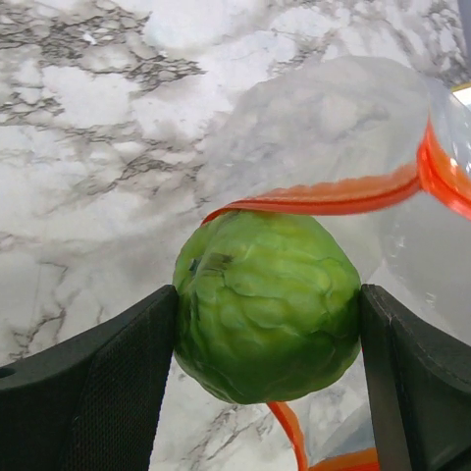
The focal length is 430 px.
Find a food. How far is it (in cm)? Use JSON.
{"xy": [266, 280], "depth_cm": 12.2}
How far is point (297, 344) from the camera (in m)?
0.12
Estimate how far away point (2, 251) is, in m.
0.25
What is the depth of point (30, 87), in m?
0.26
